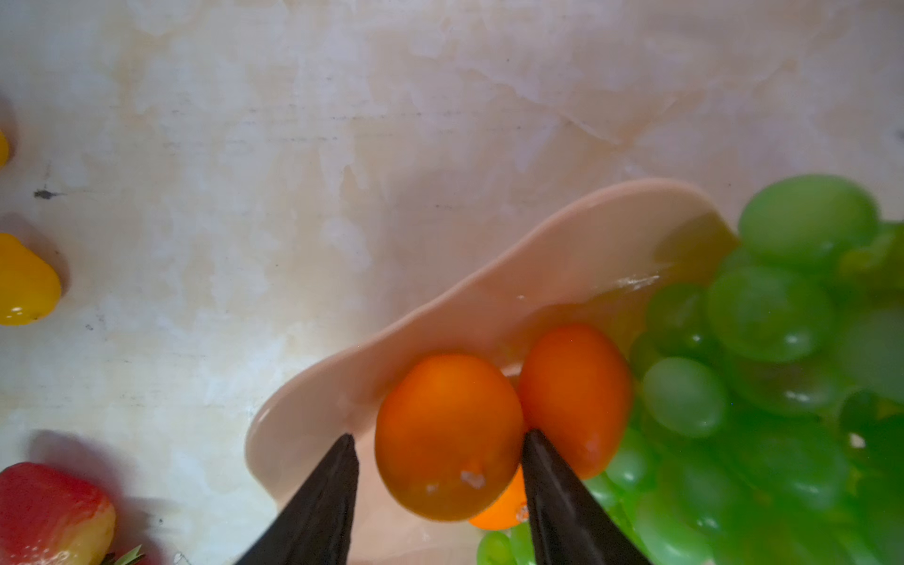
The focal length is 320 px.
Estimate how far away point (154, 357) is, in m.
0.152
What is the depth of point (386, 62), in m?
0.131
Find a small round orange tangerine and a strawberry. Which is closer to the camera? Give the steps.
Small round orange tangerine: pixel (450, 420), depth ~ 8.4 cm
Strawberry: pixel (67, 536), depth ~ 14.2 cm
Compare the depths: 8.4 < 14.2
Closer: small round orange tangerine
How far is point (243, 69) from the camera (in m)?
0.133
